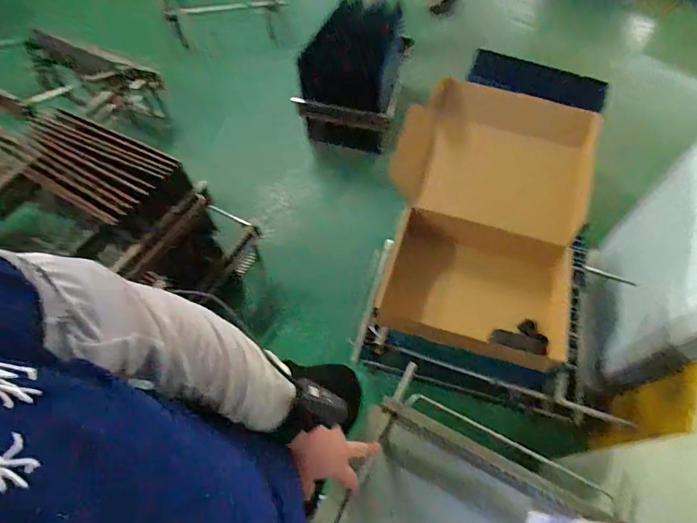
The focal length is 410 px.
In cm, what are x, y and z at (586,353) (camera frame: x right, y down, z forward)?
(77.7, 30.0, 125.9)

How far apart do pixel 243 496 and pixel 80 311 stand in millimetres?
233

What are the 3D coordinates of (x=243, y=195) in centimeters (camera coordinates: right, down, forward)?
(-43.1, -27.5, 178.6)

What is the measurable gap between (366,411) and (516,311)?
1.301 feet

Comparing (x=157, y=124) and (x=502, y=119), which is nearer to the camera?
(x=502, y=119)

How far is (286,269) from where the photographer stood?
1768mm

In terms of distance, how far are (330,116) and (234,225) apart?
1.937 feet

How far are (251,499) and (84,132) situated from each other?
102.6cm

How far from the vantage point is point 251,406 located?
46.1 cm

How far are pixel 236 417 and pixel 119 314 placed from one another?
0.190 metres

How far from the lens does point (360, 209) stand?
1.805m

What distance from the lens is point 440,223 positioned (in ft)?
3.139

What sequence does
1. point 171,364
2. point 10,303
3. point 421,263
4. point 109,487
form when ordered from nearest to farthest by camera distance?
point 10,303, point 109,487, point 171,364, point 421,263

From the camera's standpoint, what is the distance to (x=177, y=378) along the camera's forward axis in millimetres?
369

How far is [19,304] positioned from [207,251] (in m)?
1.207

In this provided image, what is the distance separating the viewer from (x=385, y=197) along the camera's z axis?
172.4 centimetres

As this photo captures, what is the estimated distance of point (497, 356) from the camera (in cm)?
83.8

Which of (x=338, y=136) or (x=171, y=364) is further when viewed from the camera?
(x=338, y=136)

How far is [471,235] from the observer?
0.941 meters

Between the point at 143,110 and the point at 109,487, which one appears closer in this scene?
the point at 109,487

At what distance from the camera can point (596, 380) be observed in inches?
48.07

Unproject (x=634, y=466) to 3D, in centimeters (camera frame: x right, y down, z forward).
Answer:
(47.9, 34.3, 63.8)

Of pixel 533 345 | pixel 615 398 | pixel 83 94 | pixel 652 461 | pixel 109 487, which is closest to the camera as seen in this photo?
pixel 109 487
